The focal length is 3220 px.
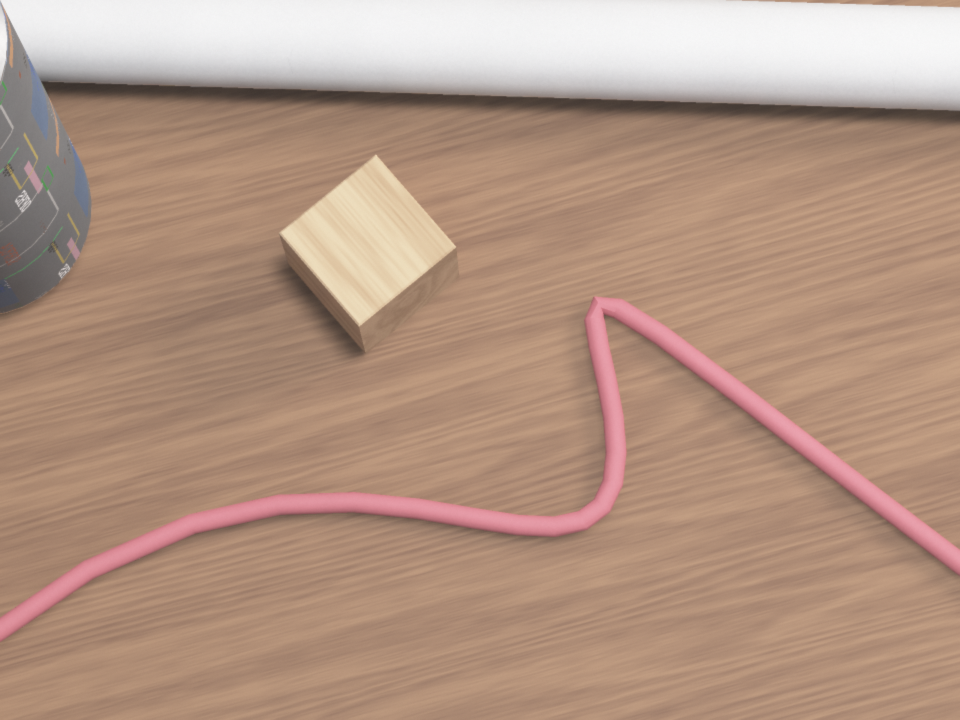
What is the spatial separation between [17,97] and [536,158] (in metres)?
0.16

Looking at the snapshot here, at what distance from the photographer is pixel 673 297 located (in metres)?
0.78

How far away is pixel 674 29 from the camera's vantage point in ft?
2.52

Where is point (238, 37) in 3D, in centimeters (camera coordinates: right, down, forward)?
(-5.8, -7.7, 76.9)

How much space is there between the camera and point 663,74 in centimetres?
76.8

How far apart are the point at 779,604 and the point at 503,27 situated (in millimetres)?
152

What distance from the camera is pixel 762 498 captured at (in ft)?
2.52

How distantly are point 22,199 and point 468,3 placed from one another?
12.5 cm

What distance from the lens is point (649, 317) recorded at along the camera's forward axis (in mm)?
773

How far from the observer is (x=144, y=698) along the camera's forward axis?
0.76 m

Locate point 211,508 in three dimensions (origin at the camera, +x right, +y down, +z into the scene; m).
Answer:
(-0.064, 0.036, 0.769)

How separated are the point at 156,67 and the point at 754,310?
0.15 meters

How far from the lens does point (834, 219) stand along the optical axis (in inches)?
30.78

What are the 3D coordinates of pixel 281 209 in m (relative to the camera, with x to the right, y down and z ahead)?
(-0.048, -0.037, 0.785)

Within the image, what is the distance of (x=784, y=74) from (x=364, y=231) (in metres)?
0.11

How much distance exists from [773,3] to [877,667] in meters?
0.16

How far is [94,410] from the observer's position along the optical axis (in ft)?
2.54

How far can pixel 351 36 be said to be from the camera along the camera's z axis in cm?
76.8
